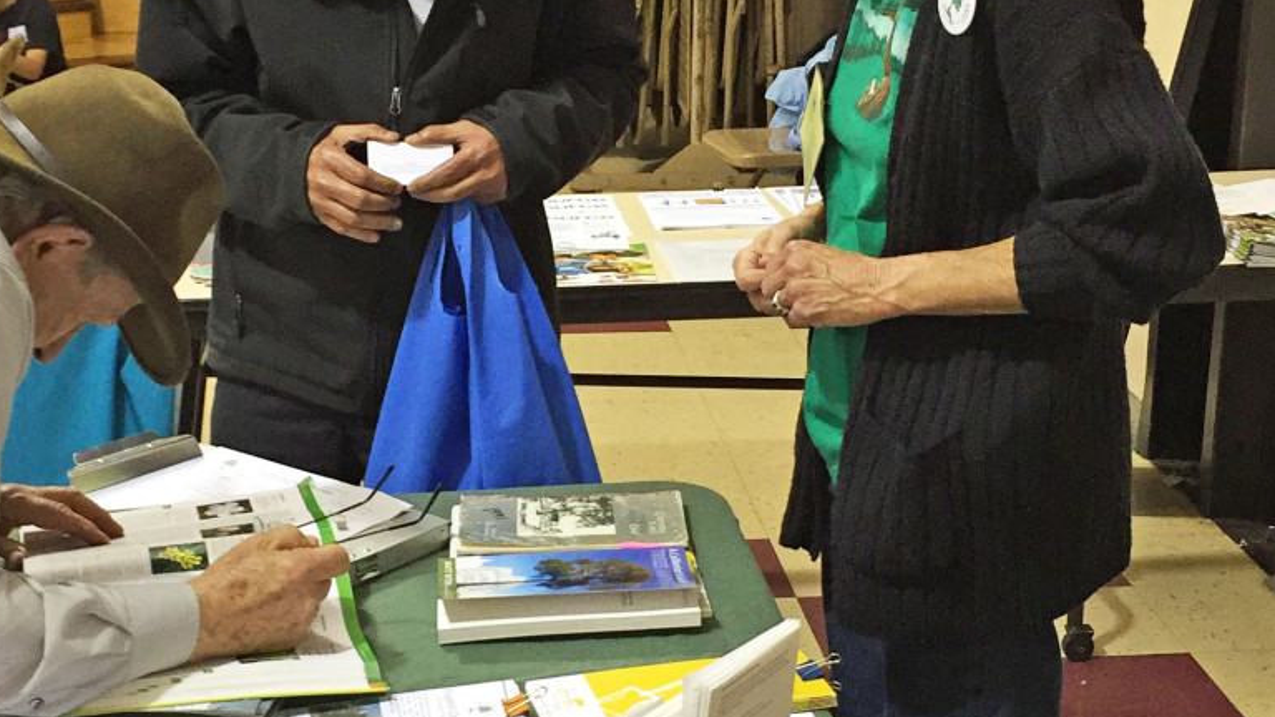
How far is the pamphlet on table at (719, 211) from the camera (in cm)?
372.9
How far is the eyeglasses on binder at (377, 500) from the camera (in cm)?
206.7
